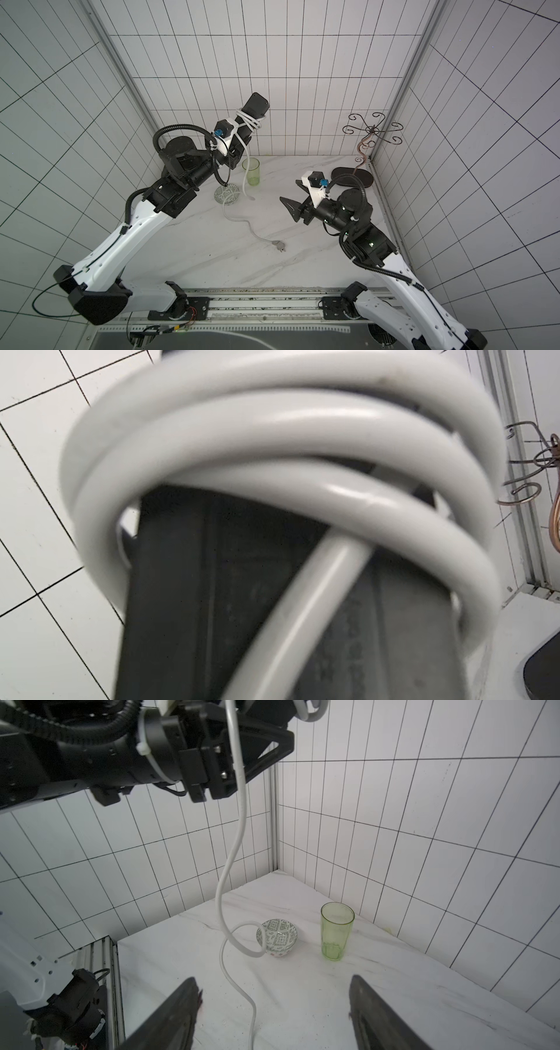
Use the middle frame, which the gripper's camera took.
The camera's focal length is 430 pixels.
Say the depth of the point at (x=175, y=569).

Approximately 7.0 cm.

Distance of the point at (x=180, y=635) from the lens?

Approximately 6.6 cm.

Depth estimate for the point at (x=479, y=539), please.

Approximately 7.7 cm.

I'd like the distance from the camera to the point at (x=453, y=533).

Approximately 6.8 cm.

Estimate the distance from the camera to the point at (x=403, y=662).

Approximately 6.4 cm.

Based on this photo, what's the distance between the point at (x=453, y=533) and the point at (x=180, y=635)?

Approximately 4.5 cm.

